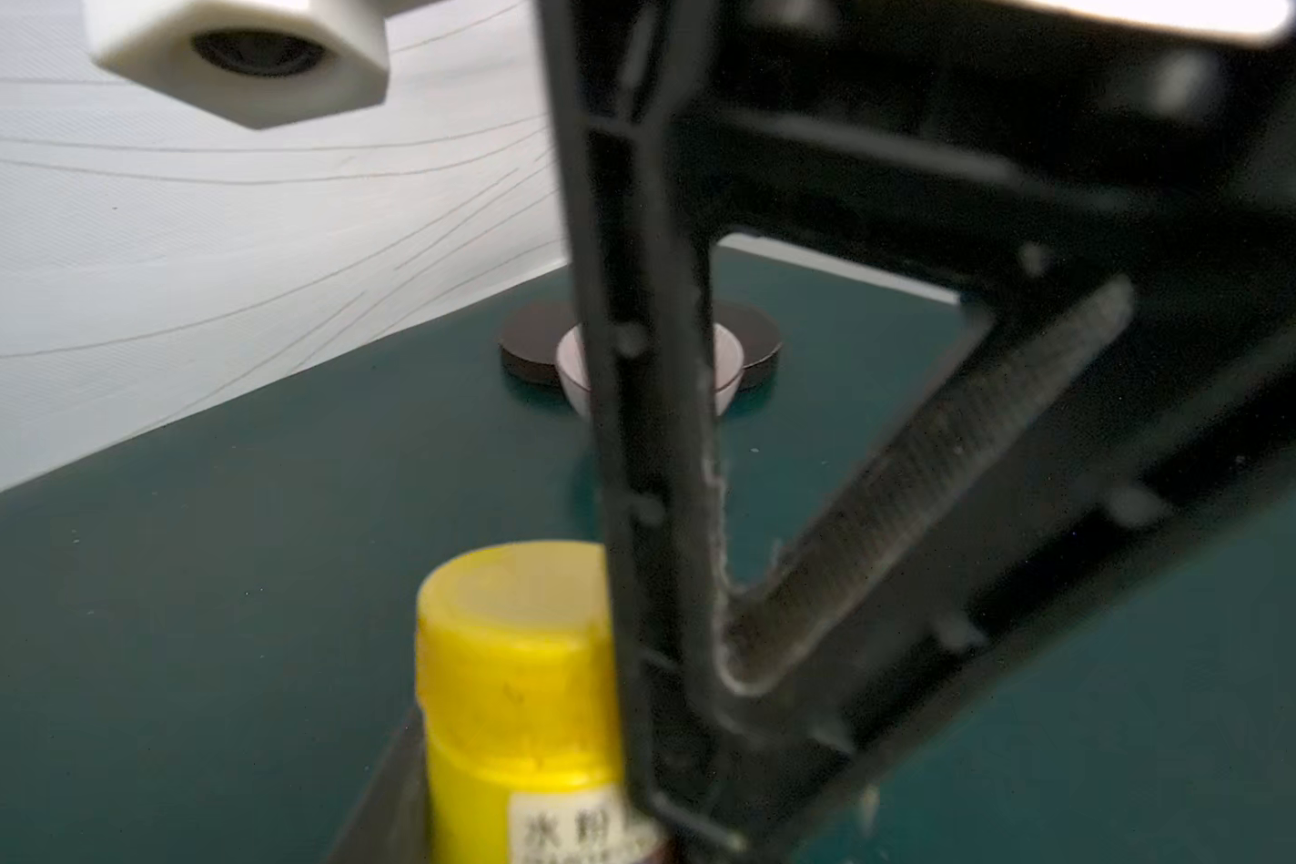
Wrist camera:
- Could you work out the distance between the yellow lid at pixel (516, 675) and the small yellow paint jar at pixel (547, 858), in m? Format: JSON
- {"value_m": 0.018}
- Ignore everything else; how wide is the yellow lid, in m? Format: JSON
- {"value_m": 0.024}
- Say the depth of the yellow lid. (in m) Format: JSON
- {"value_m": 0.066}
